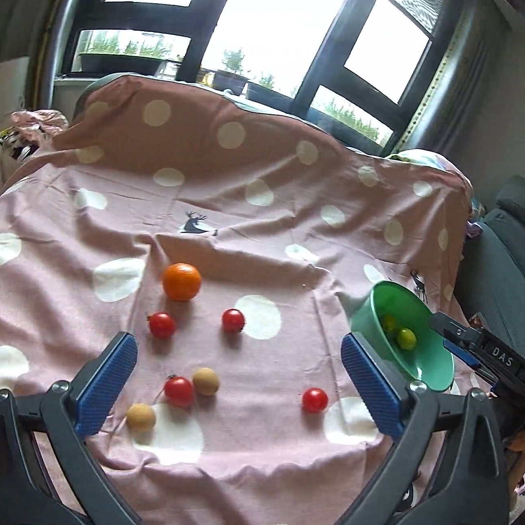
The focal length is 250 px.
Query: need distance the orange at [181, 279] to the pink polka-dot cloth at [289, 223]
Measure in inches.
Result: 12.0 inches
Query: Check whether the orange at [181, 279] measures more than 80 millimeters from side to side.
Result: No
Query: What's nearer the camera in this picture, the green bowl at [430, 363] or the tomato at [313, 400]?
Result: The tomato
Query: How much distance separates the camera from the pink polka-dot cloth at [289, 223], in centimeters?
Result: 50.9 centimeters
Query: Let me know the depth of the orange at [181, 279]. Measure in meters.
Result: 0.277 meters
